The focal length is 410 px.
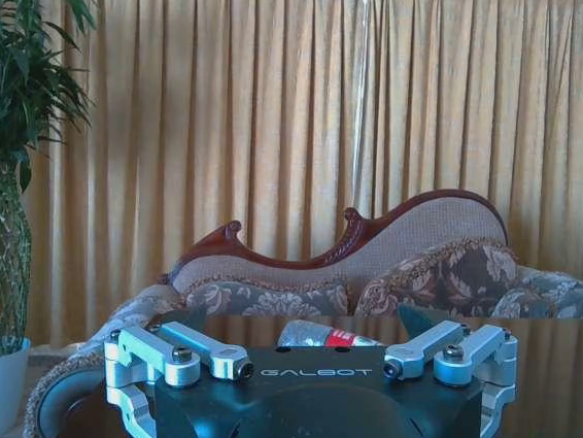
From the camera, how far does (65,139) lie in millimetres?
2283

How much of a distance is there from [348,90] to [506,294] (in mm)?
1439

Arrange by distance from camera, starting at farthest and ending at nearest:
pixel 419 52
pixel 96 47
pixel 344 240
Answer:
pixel 419 52 > pixel 96 47 > pixel 344 240

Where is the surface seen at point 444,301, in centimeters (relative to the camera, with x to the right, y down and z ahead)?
(63.6, 34.3, 169.9)

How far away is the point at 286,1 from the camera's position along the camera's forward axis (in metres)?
2.38

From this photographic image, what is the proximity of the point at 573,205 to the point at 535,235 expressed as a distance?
1.103 feet

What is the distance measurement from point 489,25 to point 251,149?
169.4cm

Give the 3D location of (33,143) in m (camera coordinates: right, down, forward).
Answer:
(-1.139, -0.332, 1.754)

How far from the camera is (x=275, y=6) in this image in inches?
93.53

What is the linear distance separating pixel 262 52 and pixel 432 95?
1.09 metres

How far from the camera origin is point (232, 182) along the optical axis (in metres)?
2.42

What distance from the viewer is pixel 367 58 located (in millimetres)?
2451

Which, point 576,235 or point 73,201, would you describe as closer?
point 73,201

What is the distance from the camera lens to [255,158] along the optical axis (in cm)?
241.6

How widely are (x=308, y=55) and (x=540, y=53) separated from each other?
59.05 inches

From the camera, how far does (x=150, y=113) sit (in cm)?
233.7

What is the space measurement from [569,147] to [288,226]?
74.88 inches

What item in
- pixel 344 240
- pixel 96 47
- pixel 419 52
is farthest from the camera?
pixel 419 52

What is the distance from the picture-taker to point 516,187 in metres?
2.65

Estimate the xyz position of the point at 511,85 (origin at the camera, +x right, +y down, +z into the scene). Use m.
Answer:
(1.398, -0.852, 2.589)

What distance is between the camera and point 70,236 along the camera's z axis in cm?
231.7

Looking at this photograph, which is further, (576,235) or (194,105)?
(576,235)
